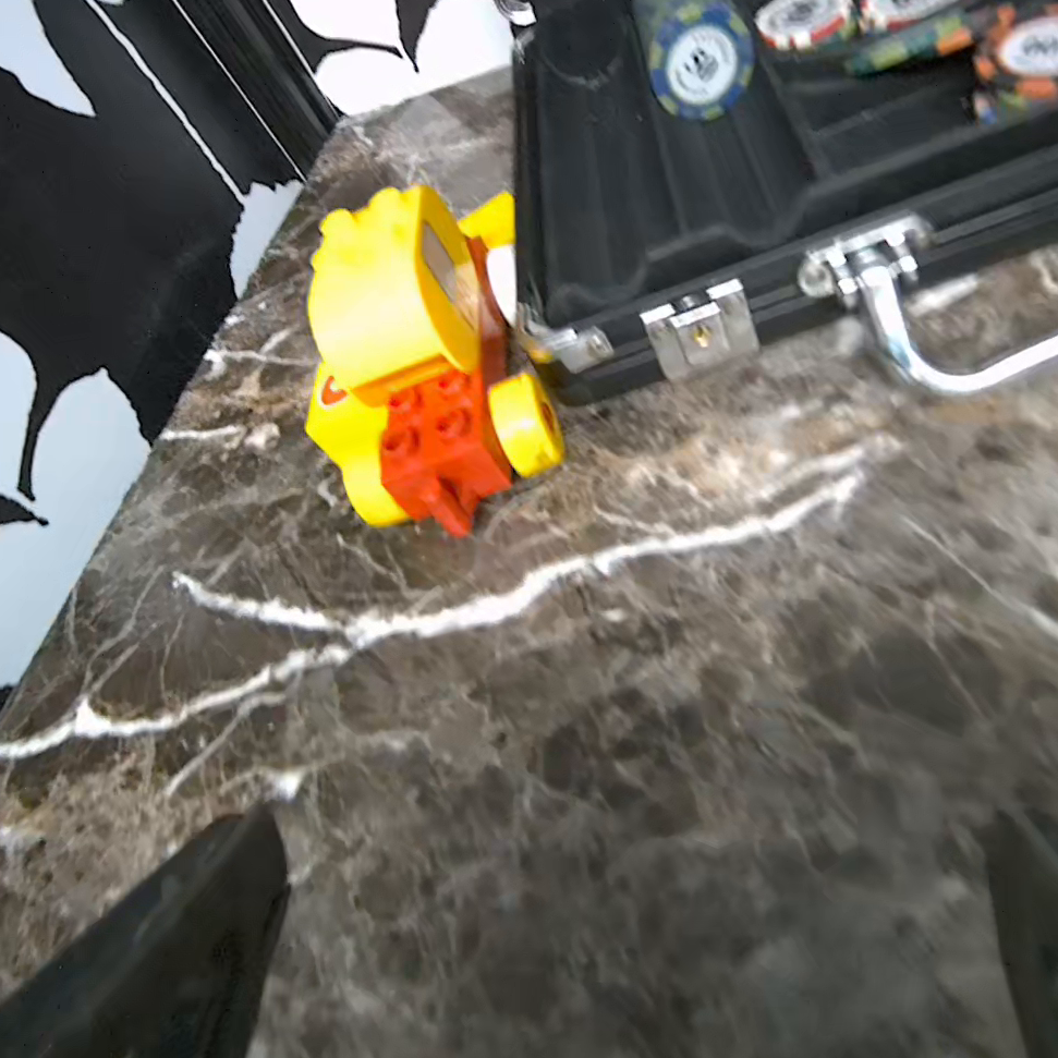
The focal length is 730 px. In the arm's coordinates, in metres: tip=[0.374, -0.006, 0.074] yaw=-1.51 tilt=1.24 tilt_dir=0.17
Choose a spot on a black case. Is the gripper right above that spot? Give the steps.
Black case: pixel (666, 213)
Where the gripper would land: (729, 937)
Offset right in the picture ≈ 0.004 m
Offset up in the picture ≈ 0.191 m
Picture right, in the arm's axes = (cos(yaw), sin(yaw)) = (cos(-1.51), sin(-1.51)) = (0.061, -0.998)
Picture up, in the arm's axes = (-sin(yaw), cos(yaw)) = (0.998, 0.061)
Move = offset right × picture right + offset up × picture up = 0.004 × (0.061, -0.998) + 0.191 × (0.998, 0.061) = (0.191, 0.008) m
Goal = tip + move = (0.374, -0.006) + (0.191, 0.008) = (0.565, 0.002) m
Distance to move = √(0.191² + 0.008²) = 0.191 m
Lined up (within 0.02 m)? 0.191 ≥ 0.02, so no
